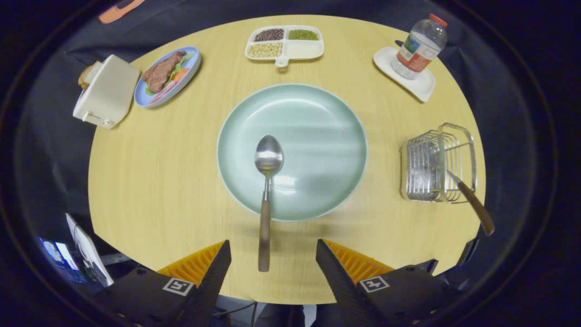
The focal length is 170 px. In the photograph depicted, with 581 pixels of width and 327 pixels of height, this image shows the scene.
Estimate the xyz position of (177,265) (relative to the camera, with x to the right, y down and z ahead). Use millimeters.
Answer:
(-75, 79, 78)

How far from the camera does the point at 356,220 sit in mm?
216

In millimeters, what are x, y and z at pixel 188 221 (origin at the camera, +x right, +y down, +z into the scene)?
(-161, 106, 227)

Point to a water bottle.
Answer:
[419,48]

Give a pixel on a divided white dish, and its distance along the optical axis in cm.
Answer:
(285, 42), 27.4 cm

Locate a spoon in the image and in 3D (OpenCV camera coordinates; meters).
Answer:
(267,196), at (-0.028, 0.046, 0.210)

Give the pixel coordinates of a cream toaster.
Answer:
(107, 91)

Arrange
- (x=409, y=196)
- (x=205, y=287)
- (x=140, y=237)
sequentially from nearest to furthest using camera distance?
(x=205, y=287)
(x=409, y=196)
(x=140, y=237)

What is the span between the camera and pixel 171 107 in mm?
275

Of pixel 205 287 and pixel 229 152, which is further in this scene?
pixel 229 152

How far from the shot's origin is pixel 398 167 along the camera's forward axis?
22.7cm

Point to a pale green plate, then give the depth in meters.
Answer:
[326, 131], 0.237 meters

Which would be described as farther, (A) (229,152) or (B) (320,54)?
(B) (320,54)

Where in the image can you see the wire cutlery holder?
[437, 164]

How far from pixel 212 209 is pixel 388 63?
1.501 ft

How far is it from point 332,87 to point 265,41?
196mm

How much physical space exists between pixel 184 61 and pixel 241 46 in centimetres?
14.3

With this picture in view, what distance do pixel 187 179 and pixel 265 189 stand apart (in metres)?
0.134

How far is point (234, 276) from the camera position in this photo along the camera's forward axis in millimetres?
207

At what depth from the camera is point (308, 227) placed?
219 mm

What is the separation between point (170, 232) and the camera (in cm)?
22.4

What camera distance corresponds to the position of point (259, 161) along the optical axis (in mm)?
229

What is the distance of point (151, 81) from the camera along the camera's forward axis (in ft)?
0.827
